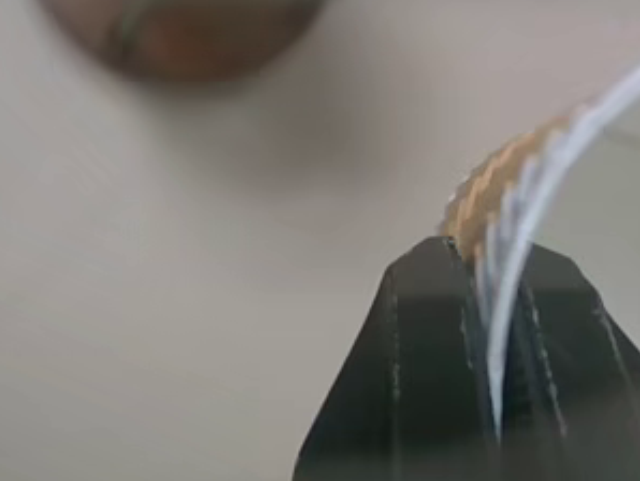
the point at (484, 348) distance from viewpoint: 71 mm.
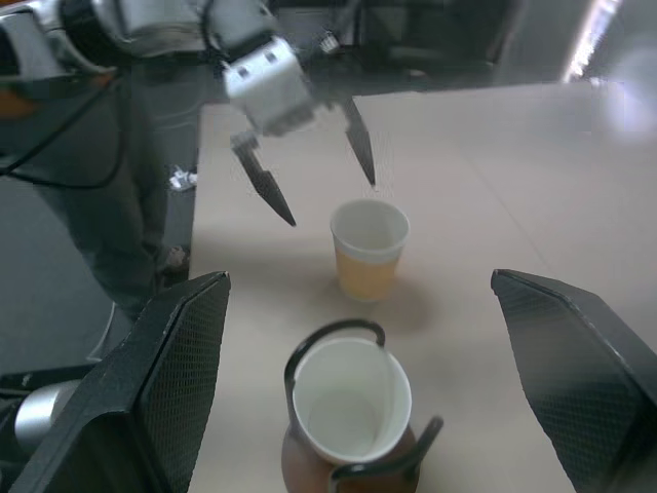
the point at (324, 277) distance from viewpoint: 425 mm.
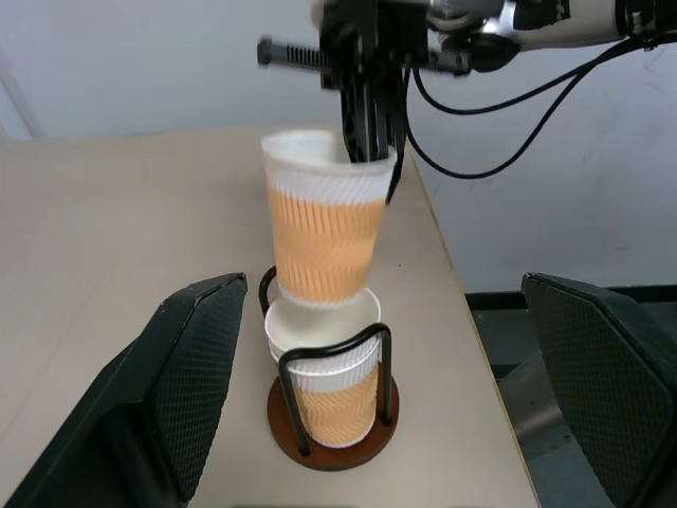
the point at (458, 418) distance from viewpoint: 315 mm.
